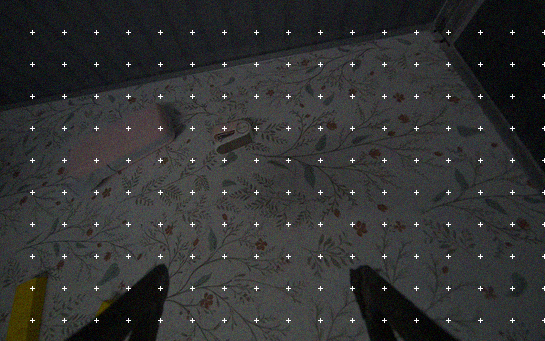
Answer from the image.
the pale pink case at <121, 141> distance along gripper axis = 23 cm
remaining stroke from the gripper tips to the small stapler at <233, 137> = 22 cm
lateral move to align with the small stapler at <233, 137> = left: 5 cm
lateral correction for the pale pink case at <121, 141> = left
